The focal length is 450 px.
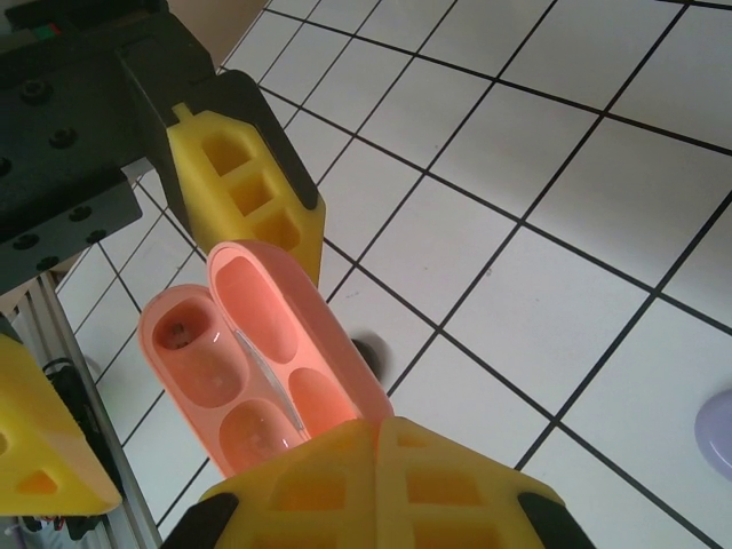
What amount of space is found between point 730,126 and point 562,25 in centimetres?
16.0

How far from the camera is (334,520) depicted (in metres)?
0.058

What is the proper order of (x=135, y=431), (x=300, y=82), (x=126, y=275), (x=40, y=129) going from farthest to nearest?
(x=126, y=275), (x=300, y=82), (x=135, y=431), (x=40, y=129)

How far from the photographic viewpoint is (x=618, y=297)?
11.20 inches

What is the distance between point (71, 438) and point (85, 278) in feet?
2.026

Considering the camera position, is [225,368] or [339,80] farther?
[339,80]

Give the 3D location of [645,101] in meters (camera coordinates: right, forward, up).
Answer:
(0.199, 0.318, 0.127)

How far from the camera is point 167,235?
55.3 cm

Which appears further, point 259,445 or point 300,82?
point 300,82

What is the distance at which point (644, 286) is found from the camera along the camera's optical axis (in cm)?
27.9

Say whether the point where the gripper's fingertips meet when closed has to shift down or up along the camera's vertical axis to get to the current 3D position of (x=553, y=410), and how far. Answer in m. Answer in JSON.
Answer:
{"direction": "down", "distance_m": 0.047}

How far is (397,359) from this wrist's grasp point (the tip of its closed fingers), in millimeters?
254

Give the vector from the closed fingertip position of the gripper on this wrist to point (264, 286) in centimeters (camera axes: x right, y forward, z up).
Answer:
(-2.4, 0.7, 3.3)

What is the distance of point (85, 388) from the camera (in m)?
0.526

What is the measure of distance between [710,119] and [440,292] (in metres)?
0.211

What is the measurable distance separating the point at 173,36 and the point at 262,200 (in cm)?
4.6

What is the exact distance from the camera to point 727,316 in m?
0.253

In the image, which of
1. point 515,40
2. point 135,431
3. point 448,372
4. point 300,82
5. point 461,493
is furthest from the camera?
point 300,82

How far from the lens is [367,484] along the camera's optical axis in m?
0.066

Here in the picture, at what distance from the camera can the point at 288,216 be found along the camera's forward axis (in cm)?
11.5

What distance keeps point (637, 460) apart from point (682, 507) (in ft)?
0.091

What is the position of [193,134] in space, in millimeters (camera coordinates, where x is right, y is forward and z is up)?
(-41, 106, 34)

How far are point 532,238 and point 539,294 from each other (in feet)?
0.141

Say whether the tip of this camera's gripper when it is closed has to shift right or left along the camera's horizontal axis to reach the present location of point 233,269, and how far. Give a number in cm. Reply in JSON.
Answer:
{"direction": "left", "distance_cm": 3.1}

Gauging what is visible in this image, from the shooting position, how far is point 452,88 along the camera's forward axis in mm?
410

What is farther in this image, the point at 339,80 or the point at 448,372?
the point at 339,80

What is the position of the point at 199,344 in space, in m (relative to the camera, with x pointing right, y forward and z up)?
(-0.041, 0.111, -0.016)
